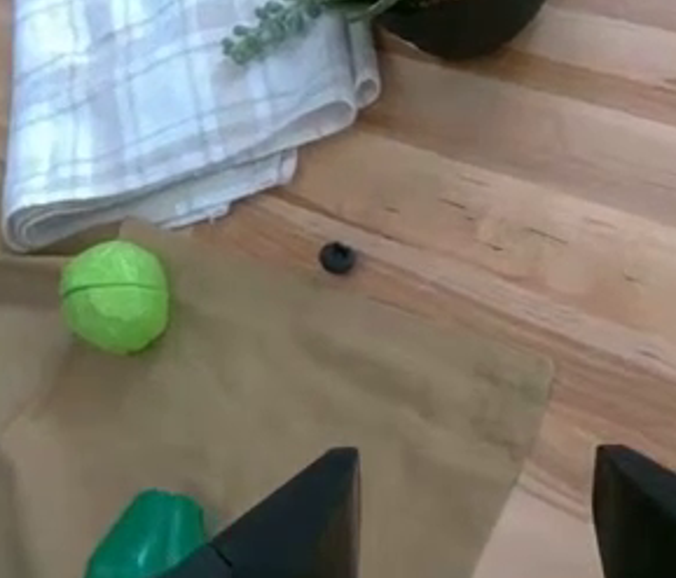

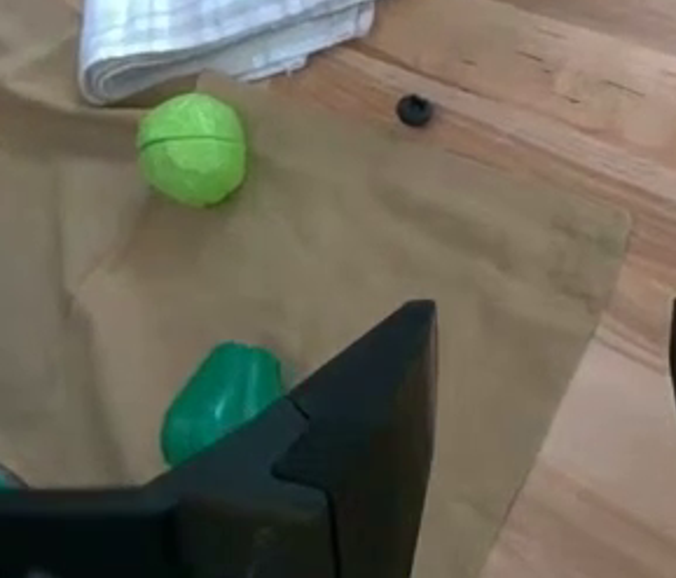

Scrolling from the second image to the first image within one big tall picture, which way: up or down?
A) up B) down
A
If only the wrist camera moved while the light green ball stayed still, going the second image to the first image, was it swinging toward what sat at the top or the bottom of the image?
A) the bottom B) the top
B
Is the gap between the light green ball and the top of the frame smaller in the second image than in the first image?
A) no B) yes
B
